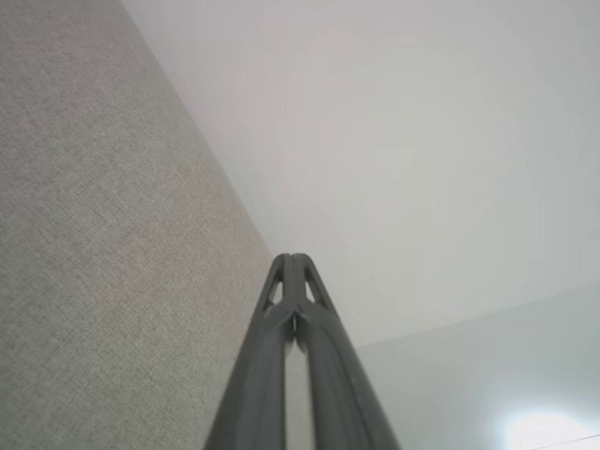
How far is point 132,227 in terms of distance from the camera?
9.07 inches

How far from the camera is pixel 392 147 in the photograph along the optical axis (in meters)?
0.58

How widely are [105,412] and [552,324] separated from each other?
938 mm

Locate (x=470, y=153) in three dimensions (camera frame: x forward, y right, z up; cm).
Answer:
(57.3, 31.9, 13.4)

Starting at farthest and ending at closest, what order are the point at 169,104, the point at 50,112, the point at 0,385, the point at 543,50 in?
1. the point at 543,50
2. the point at 169,104
3. the point at 50,112
4. the point at 0,385

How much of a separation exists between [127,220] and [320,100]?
16.59 inches

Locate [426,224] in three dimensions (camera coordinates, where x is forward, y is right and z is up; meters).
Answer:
(0.660, 0.270, 0.002)

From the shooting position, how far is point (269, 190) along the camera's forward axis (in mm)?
650

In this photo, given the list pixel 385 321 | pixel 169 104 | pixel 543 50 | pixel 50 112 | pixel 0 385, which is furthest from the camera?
pixel 385 321

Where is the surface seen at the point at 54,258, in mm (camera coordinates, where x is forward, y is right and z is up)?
(172, -140, -19)

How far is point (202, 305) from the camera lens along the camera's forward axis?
0.27 m

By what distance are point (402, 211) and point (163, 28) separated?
1.829ft

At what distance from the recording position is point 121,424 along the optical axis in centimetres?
18.1

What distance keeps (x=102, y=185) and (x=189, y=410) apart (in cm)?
17.6

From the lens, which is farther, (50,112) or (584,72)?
(584,72)

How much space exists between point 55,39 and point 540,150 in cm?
69.5

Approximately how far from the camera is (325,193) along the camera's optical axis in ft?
2.11

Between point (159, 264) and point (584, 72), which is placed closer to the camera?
point (159, 264)

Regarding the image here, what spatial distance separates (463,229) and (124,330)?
0.65m

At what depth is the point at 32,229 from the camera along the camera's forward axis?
0.546 feet

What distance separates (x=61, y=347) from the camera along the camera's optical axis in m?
0.16

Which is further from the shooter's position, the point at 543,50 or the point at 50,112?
the point at 543,50

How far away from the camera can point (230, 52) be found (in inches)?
20.21
